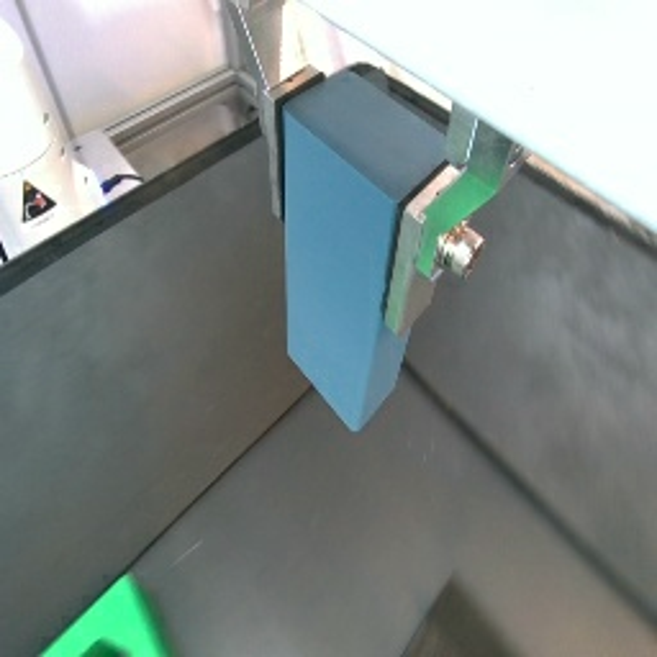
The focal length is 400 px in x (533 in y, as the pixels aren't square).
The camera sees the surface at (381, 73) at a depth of 0.512 metres.
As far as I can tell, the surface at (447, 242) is 0.107 metres from the camera.
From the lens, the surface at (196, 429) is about 0.398 metres away.
